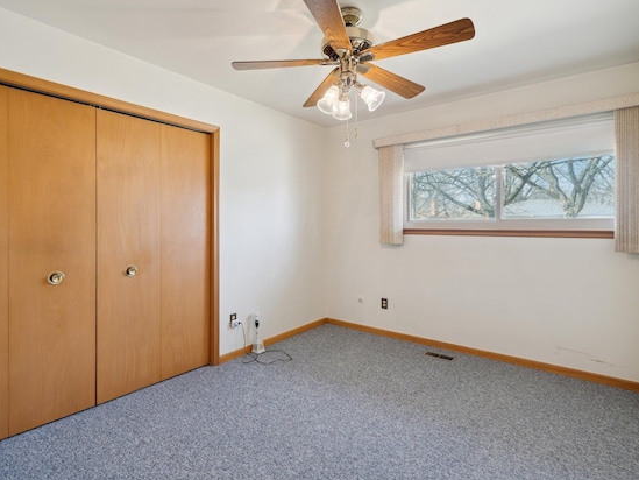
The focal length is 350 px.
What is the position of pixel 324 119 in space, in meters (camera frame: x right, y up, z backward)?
(0.05, 1.35, -3.91)

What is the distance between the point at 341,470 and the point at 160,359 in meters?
1.65

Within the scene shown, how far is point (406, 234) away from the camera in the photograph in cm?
368

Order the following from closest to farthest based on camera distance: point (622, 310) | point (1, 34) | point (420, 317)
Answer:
1. point (1, 34)
2. point (622, 310)
3. point (420, 317)

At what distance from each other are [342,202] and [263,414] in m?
2.54

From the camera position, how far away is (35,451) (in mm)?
1852

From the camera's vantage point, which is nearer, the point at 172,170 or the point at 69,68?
the point at 69,68

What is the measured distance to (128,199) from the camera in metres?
2.45

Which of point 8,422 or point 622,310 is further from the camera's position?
point 622,310

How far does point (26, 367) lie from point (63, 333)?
0.24 m

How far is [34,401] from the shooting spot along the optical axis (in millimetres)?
2051

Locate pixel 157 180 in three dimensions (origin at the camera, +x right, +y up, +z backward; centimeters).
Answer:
(-123, 46, -263)

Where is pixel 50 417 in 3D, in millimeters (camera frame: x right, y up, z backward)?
(-1653, -1089, -2120)

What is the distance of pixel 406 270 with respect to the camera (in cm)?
368

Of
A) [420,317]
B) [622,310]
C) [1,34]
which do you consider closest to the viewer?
[1,34]

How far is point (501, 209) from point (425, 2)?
200 cm

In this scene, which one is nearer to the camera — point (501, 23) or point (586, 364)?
point (501, 23)

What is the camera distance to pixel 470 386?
265 centimetres

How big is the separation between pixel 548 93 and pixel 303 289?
2.91 meters

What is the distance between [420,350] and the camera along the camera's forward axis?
11.2ft

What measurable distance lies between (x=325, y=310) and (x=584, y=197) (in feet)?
9.16

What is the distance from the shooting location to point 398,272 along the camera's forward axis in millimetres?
3738

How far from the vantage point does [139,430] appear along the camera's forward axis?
2.05 meters
